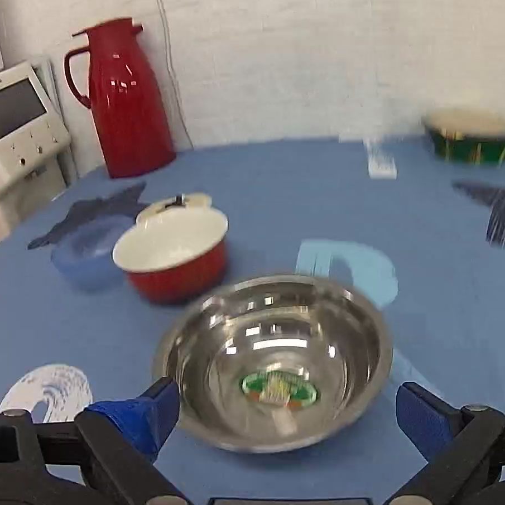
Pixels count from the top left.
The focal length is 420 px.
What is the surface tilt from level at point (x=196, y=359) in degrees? 50
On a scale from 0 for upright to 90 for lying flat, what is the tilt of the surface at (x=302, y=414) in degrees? 87
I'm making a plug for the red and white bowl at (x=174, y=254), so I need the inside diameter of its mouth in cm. 9.8
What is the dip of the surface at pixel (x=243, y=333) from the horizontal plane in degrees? 35
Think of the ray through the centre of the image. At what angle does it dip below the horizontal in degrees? 31
